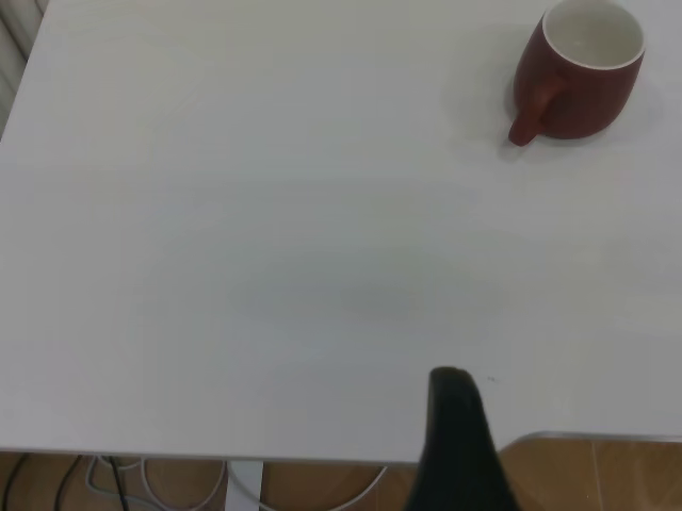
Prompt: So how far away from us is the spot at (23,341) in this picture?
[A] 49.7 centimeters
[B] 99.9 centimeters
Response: [A] 49.7 centimeters

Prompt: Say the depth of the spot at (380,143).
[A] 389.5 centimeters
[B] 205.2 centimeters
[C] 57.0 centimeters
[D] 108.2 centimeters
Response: [C] 57.0 centimeters

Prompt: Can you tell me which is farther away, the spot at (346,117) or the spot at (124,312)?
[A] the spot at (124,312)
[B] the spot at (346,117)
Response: [B] the spot at (346,117)

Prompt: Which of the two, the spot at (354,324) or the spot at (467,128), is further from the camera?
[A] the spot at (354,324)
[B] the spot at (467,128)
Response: [B] the spot at (467,128)

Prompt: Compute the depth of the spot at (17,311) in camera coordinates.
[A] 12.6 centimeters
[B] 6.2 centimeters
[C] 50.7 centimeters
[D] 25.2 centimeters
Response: [C] 50.7 centimeters

